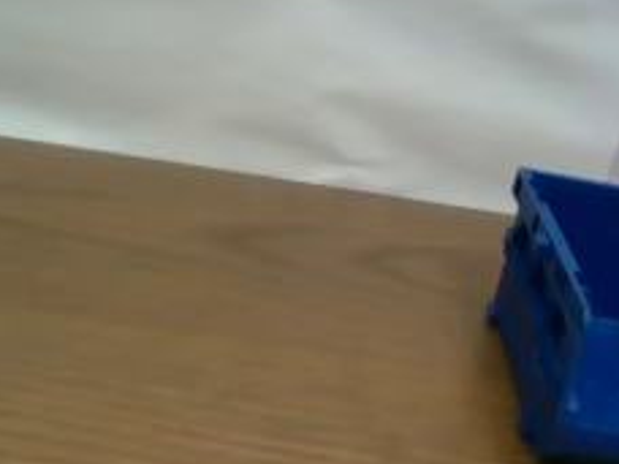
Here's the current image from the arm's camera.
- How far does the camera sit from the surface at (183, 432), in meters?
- The surface at (183, 432) sits about 0.372 meters away.
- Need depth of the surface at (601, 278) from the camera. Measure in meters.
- I'd estimate 0.499 meters.
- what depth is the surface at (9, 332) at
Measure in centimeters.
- I'd say 41.7 centimeters.
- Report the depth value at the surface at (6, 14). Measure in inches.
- 23.3 inches or so.
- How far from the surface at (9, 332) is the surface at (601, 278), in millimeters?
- I'd say 320 millimeters.
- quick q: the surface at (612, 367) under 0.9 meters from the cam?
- Yes
